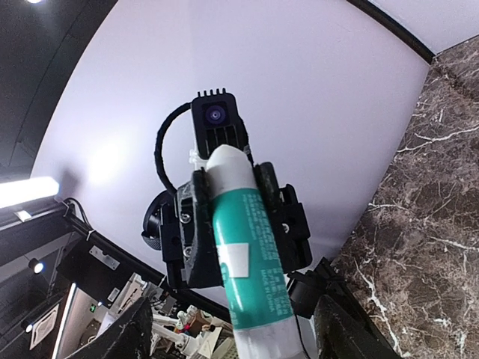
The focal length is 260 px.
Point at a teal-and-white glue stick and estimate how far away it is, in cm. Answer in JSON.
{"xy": [265, 328], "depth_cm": 7.5}
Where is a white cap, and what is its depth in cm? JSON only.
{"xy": [228, 166], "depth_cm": 10.6}
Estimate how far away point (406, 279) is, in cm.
34.8
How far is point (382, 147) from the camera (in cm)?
62.8
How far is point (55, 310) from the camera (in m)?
3.582
